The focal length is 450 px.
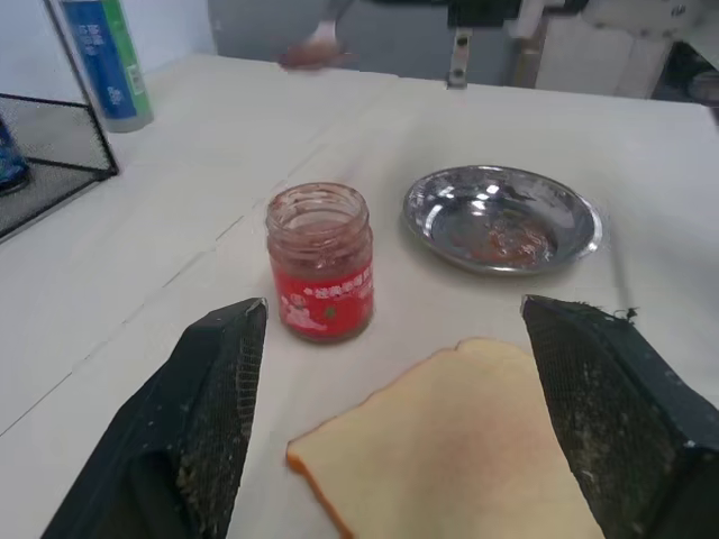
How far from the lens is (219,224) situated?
1.183 feet

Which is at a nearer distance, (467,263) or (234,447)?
(234,447)

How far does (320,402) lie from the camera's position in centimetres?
23.1

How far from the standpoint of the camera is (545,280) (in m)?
0.298

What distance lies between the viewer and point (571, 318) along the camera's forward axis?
0.267 feet

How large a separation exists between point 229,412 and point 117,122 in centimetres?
53.7

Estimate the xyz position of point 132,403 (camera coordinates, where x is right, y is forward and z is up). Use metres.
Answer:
(-0.032, 0.063, -0.019)

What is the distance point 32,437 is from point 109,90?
0.403 m

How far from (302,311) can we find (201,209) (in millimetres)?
186

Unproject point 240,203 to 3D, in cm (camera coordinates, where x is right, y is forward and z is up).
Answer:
(-10.2, 38.2, 6.0)

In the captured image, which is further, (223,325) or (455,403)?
(455,403)

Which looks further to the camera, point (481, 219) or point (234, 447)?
point (481, 219)

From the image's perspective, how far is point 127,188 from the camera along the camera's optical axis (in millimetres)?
410

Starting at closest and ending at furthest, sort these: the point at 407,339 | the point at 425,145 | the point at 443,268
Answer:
the point at 407,339, the point at 443,268, the point at 425,145

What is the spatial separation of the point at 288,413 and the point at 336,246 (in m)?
0.089

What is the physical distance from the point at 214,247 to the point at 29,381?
141 millimetres

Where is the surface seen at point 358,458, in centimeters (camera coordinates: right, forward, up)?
(0.0, 19.5, -8.2)

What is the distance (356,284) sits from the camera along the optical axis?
238 millimetres

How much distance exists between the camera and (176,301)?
293 mm

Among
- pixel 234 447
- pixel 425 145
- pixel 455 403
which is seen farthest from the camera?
pixel 425 145

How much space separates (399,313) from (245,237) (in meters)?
0.141

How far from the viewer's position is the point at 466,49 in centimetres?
23.2

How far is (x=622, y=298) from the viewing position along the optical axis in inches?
11.20
